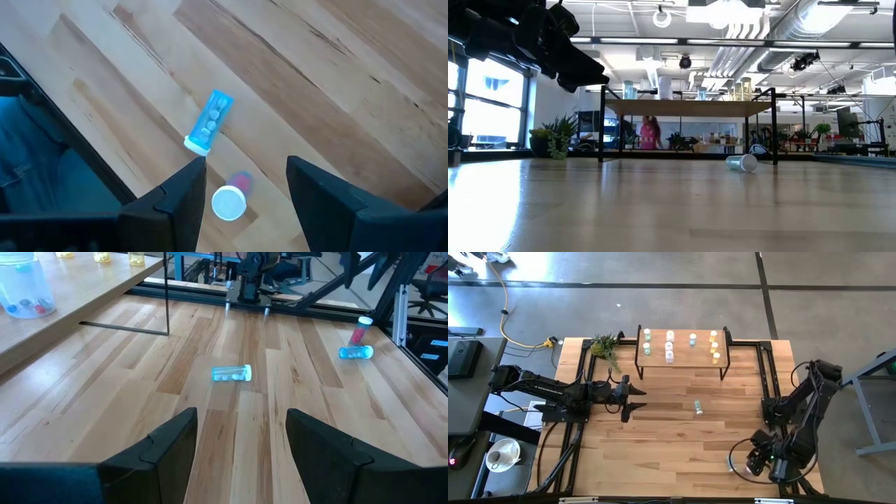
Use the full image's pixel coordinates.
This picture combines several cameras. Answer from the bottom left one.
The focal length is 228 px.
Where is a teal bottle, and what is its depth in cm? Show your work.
Location: (231, 373)
Edge pixels: (211, 372), (251, 372)
Size in pixels = 251 - 211 = 40 px
Physical size ≈ 6.5 cm
Depth = focal length * physical size / size in pixels = 228 * 6.5 / 40 = 37.0 cm
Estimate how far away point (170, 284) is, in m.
0.68
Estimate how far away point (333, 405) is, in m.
0.35
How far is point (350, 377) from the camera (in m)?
0.41
